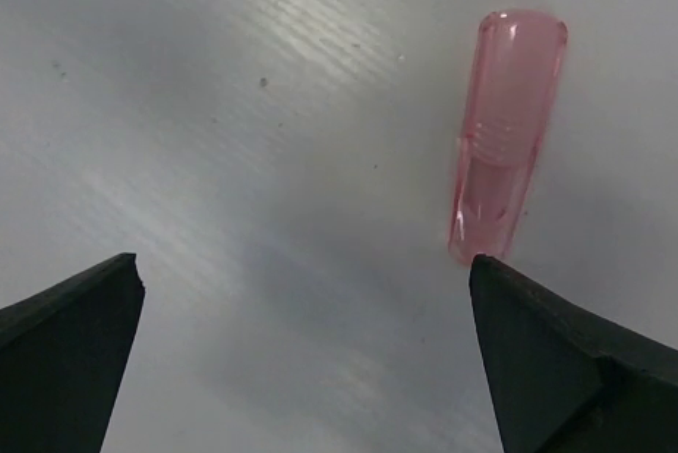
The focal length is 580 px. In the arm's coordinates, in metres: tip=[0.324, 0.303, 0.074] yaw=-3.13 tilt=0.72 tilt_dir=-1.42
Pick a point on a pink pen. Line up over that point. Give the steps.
Pink pen: at (520, 46)
Going straight down, the gripper lands at: (331, 222)
Offset right in the picture ≈ 0.060 m
Offset up in the picture ≈ 0.059 m
Picture right, in the arm's axes = (cos(yaw), sin(yaw)) = (cos(-3.13), sin(-3.13)) = (-1.000, -0.012)
Picture up, in the arm's axes = (-sin(yaw), cos(yaw)) = (0.012, -1.000)
Move = offset right × picture right + offset up × picture up = 0.060 × (-1.000, -0.012) + 0.059 × (0.012, -1.000) = (-0.059, -0.060) m
New position = tip + move = (0.324, 0.303) + (-0.059, -0.060) = (0.265, 0.243) m
Distance to move = √((-0.059)² + (-0.060)²) = 0.084 m
Lined up to begin with (within 0.02 m)? 0.084 ≥ 0.02, so no
